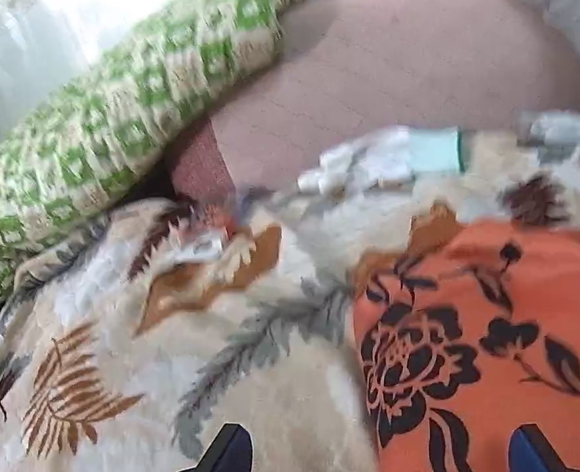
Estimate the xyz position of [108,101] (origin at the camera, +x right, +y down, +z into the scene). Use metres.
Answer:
(-0.202, -0.153, 0.401)

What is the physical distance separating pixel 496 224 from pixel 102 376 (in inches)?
12.56

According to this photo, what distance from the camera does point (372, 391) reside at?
175 millimetres

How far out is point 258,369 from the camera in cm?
25.8

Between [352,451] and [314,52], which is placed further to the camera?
[314,52]

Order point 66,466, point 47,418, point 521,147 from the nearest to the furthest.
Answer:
point 66,466 → point 47,418 → point 521,147

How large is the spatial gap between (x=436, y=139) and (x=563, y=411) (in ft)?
1.104

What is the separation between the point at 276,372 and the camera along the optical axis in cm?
25.0

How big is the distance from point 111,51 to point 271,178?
0.276 metres

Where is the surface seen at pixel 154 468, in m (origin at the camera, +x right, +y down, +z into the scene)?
(-0.094, 0.140, 0.222)

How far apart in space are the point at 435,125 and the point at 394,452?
14.63 inches

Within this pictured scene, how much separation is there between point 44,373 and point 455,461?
390mm

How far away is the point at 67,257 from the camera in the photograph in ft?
1.575

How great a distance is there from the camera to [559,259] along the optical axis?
16.6 cm

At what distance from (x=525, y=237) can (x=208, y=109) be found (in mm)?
388

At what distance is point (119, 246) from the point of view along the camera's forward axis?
1.508ft

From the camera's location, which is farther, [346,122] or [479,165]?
[346,122]

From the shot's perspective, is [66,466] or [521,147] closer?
[66,466]

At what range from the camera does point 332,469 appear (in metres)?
0.183

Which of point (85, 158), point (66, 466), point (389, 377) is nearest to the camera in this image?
point (389, 377)

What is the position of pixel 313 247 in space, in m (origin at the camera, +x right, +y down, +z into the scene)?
(0.020, 0.009, 0.344)

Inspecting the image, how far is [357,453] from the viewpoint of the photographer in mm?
185

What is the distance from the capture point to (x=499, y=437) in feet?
0.381
